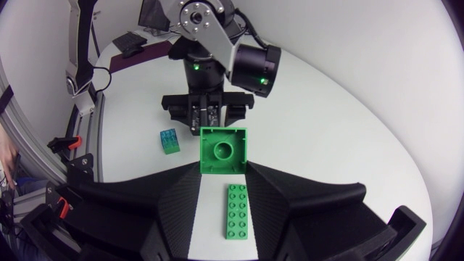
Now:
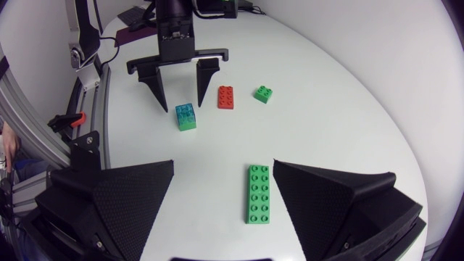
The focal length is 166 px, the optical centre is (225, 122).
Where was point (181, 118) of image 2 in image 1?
[165, 142]
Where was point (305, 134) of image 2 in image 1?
[287, 152]
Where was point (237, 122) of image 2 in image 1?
hidden
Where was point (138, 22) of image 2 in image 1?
[131, 48]
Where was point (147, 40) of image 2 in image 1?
[139, 67]
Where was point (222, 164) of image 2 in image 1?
[204, 184]
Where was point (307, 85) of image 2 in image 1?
[291, 102]
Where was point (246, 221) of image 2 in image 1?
[225, 237]
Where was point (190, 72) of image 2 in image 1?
hidden
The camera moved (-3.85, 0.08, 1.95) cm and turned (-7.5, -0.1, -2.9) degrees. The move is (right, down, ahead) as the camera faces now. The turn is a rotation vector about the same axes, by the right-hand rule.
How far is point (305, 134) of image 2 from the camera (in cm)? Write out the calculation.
Match in image 1: (287, 152)
Lens distortion: too large to triangulate
Depth ~ 32.3 cm
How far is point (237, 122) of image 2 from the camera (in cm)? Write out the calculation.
Match in image 1: hidden, so can't triangulate
Depth ~ 32.8 cm
